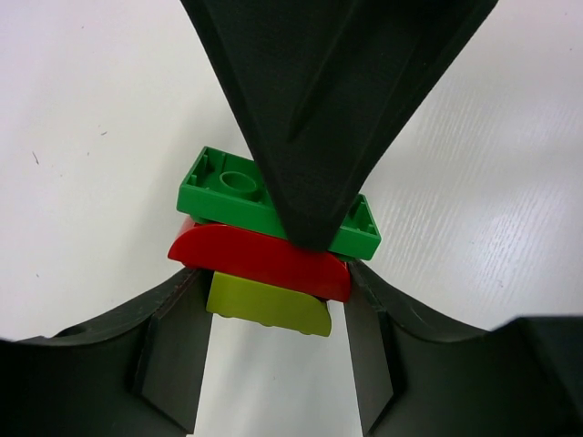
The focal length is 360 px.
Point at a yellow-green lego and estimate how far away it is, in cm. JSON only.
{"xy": [240, 298], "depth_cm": 12.5}
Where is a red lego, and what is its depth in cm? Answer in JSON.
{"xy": [228, 249], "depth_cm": 11.8}
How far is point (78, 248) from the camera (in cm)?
31.7
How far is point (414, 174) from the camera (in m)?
0.296
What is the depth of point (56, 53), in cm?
34.0
